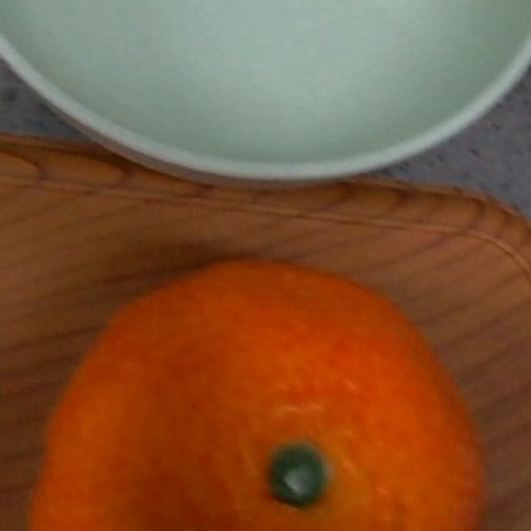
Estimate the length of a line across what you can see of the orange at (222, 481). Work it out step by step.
Real size ≈ 6.9 cm
Opposite edges: (37, 481), (482, 481)
Size in the image = 482 − 37 = 445 px
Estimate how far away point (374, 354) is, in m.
0.135
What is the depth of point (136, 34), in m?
0.222
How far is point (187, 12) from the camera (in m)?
0.228
